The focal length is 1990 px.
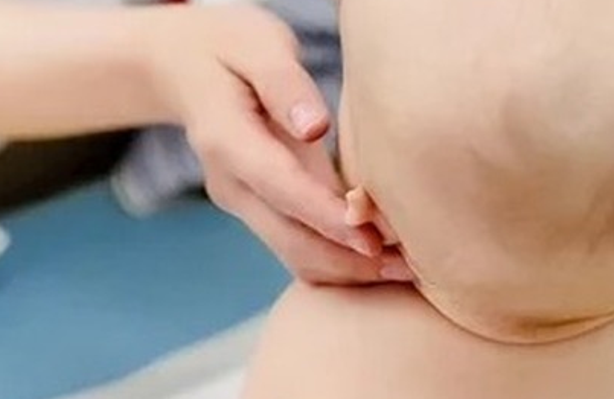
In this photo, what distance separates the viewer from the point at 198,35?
760 millimetres

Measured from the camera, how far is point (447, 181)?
0.60 m

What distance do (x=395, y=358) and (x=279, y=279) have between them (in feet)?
1.06

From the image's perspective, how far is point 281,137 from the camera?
2.42 feet

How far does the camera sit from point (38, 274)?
1.02 meters

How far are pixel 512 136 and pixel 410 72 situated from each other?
4 centimetres

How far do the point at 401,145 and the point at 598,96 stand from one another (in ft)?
0.21

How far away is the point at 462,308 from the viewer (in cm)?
66

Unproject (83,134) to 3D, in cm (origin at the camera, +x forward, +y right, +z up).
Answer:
(110, -12, 4)

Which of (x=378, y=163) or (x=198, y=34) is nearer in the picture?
(x=378, y=163)

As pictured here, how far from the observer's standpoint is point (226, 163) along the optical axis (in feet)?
2.42

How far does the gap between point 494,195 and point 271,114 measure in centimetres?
16

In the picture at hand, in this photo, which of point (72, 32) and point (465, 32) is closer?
point (465, 32)

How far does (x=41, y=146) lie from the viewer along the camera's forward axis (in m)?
1.10

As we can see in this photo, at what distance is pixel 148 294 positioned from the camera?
1006 mm

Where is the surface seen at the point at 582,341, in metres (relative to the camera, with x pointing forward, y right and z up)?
(0.68, 0.09, -0.05)

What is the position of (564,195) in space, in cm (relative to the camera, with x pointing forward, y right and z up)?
(58, 8, 0)

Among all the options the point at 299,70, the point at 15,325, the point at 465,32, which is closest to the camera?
the point at 465,32

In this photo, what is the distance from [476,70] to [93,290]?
1.53 ft

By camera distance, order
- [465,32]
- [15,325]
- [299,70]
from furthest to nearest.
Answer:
1. [15,325]
2. [299,70]
3. [465,32]

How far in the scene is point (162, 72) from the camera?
2.54ft

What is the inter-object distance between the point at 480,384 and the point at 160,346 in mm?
323

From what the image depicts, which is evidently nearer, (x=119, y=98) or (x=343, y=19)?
(x=343, y=19)
